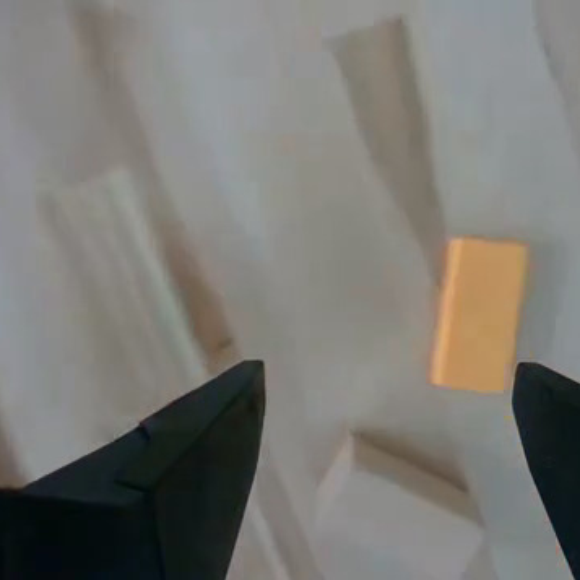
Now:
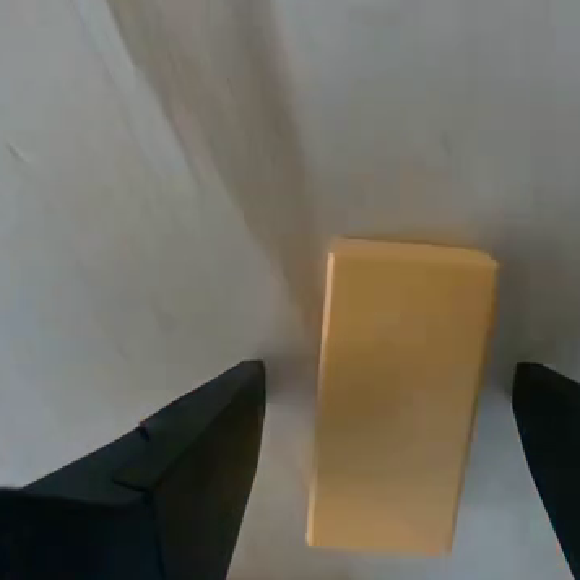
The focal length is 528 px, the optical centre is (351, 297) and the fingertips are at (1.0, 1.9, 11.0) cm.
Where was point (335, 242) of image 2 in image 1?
[455, 236]
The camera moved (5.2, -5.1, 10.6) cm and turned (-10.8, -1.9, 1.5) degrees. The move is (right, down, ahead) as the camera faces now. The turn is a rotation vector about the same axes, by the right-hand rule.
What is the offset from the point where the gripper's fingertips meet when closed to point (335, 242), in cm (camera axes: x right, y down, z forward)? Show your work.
In image 1: (455, 236)
Lens distortion: small
Without the rotation = (455, 236) rotated by (10.8, 1.9, -1.5) degrees = (475, 128)
Parallax in x = 475 - 335 = 140 px
Pixels from centre = 475 - 351 = 124 px
Depth = (focal length × move right - pixels from centre × move ahead) / parallax = (528 × 5.2 - 124 × 10.6) / 140 = (2745.6 - 1314.4) / 140 = 1431.2 / 140 = 10.2 cm
Right of the camera = (x - centre x) × depth / focal length = (335 - 351) × 10.2 / 528 = -0.3 cm
Down from the camera = (y - centre y) × depth / focal length = (242 - 297) × 10.2 / 528 = -1.1 cm
From the fingertips = (right, down, depth) - fingertips = (-0.3, -1.1, 10.2) - (1.0, 1.9, 11.0) = (-1.3, -3.0, -0.8) cm
Would closing now pinch that exact spot? no
